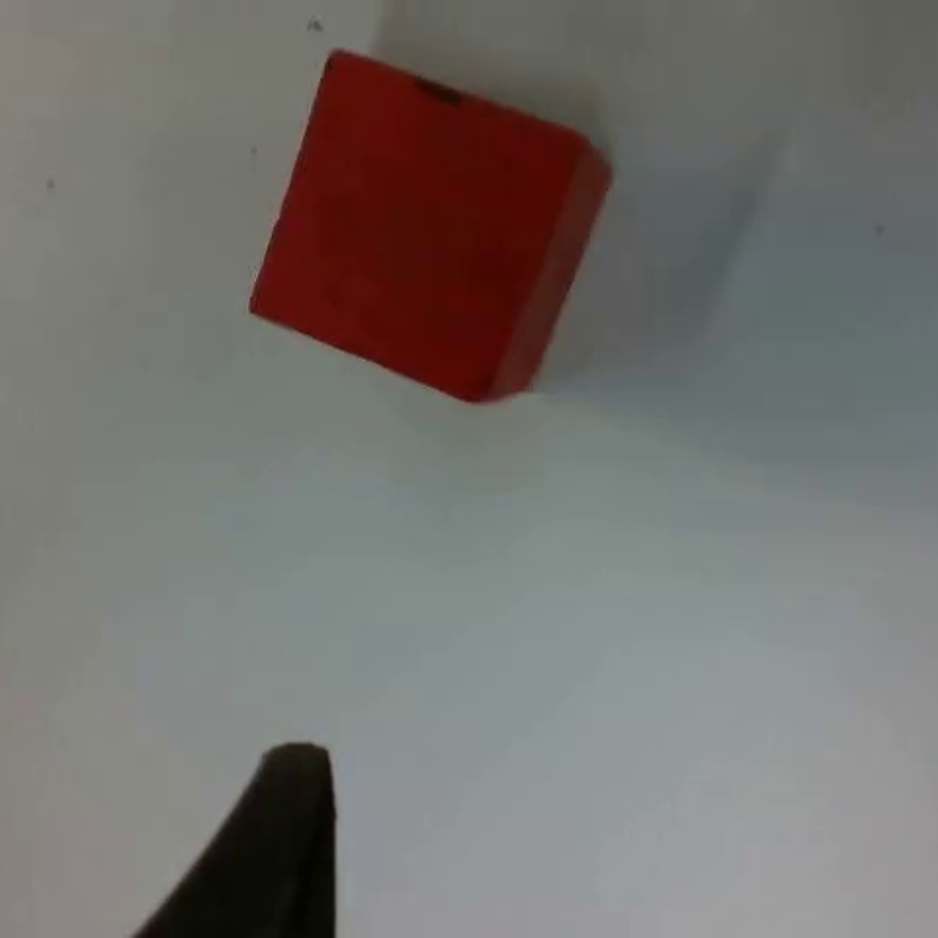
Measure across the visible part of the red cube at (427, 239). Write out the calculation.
Real size ≈ 4.9 cm
Edges: (384, 365), (477, 98)
Size in the image = √((477 - 384)² + (365 - 98)²) = 283 px
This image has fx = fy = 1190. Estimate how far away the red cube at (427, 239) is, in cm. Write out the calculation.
Depth = focal length × real size / size in the image = 1190 × 4.9 / 283 = 20.6 cm
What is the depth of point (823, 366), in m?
0.241
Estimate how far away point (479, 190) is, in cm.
20.8
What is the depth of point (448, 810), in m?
0.273
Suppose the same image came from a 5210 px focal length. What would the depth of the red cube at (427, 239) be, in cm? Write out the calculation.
Depth = focal length × real size / size in the image = 5210 × 4.9 / 283 = 90.2 cm
